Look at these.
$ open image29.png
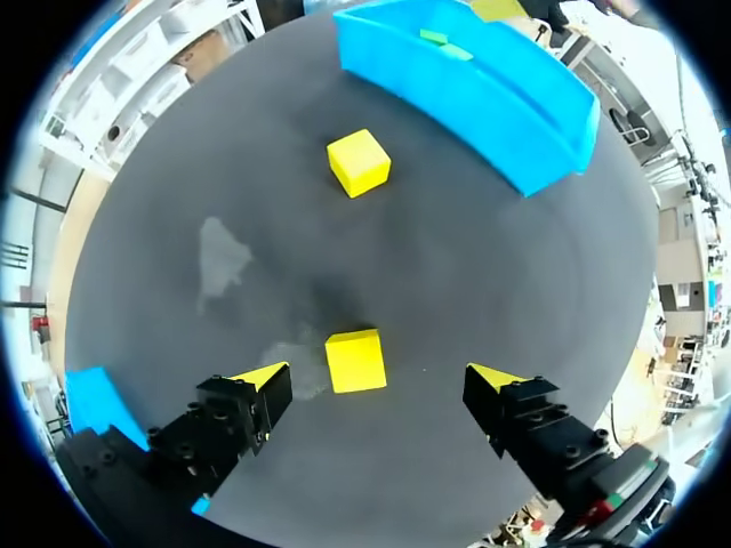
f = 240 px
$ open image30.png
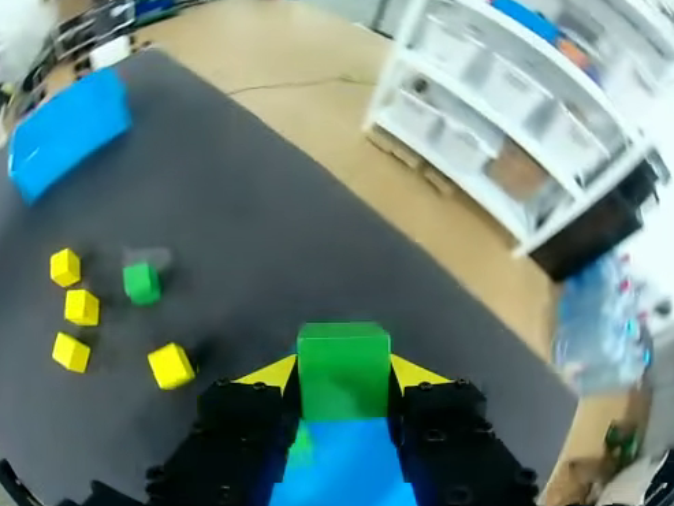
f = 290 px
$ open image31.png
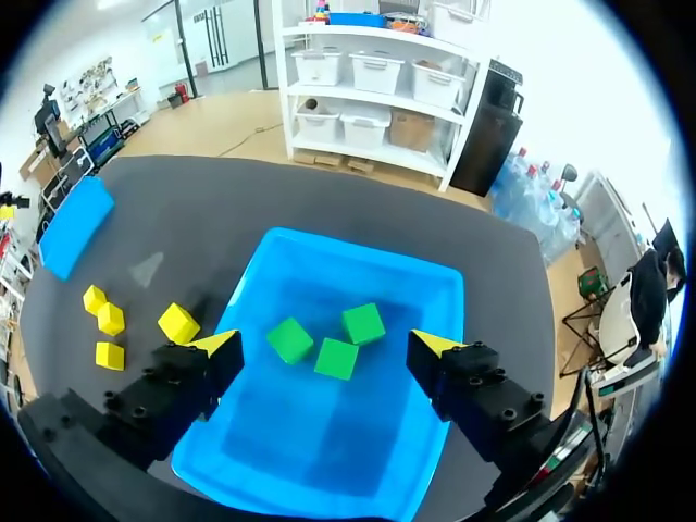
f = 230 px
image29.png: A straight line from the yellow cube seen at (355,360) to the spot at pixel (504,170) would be 0.181 meters long.
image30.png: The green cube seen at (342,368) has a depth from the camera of 0.100 meters.
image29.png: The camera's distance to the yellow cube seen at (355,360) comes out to 0.123 meters.
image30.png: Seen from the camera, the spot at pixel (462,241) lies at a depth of 1.288 meters.
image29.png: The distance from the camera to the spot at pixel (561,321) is 0.168 meters.
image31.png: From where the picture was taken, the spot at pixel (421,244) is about 0.271 meters away.
